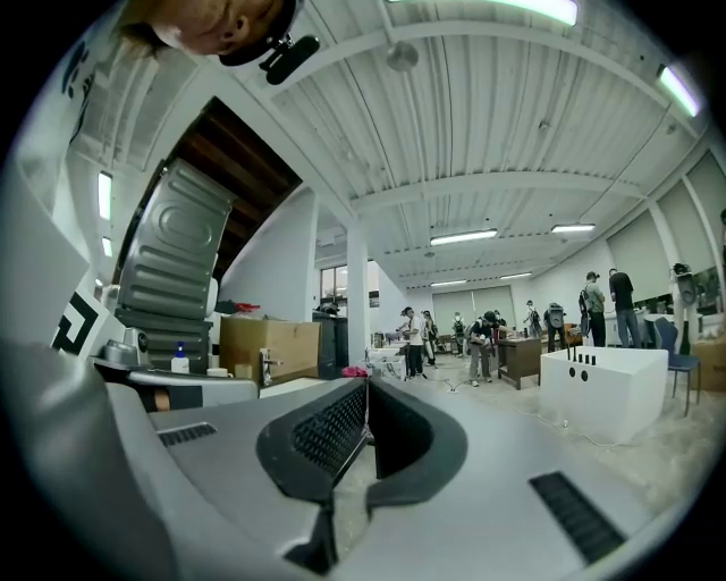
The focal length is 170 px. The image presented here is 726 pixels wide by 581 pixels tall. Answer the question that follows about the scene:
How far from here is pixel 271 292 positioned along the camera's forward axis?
1.753 metres

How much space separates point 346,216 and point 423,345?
3262mm

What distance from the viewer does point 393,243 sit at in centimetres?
368.9

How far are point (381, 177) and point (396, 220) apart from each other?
1.014 m

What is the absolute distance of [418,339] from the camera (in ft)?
12.034

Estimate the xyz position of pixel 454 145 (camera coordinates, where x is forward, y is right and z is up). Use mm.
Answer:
(1488, 1004, 1697)

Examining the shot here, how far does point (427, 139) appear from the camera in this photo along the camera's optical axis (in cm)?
145.0

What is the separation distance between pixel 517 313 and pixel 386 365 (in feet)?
16.323

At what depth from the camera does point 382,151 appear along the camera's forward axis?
1.623 metres

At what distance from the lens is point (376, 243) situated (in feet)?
11.859

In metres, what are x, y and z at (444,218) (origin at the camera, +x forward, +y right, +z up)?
(2.792, 1.385, 1.346)

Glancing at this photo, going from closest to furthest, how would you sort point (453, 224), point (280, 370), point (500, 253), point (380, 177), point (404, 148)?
1. point (280, 370)
2. point (404, 148)
3. point (380, 177)
4. point (453, 224)
5. point (500, 253)

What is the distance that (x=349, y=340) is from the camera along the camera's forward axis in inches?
88.80

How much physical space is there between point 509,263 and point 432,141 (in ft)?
15.027

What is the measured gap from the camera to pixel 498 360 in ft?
8.901

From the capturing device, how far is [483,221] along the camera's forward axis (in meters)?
2.785

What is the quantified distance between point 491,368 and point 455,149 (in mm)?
3720

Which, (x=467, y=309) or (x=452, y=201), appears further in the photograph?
(x=467, y=309)

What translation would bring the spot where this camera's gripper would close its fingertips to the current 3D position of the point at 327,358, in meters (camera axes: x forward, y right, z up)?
(1.821, -0.457, -0.705)

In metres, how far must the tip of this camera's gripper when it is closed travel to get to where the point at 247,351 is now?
1.125

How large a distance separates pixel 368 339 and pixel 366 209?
5.978 feet

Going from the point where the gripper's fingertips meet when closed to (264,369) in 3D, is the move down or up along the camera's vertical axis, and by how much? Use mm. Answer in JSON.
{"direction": "down", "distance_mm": 346}

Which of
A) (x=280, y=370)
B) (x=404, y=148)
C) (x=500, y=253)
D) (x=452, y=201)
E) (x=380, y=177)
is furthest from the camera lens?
(x=500, y=253)

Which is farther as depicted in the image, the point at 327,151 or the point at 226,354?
the point at 327,151

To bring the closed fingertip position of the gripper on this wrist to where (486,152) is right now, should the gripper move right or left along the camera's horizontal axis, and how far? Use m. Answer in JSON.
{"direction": "right", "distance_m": 1.443}

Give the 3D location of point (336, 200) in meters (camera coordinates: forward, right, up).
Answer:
(2.022, -0.387, 1.190)

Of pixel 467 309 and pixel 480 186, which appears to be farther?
pixel 467 309
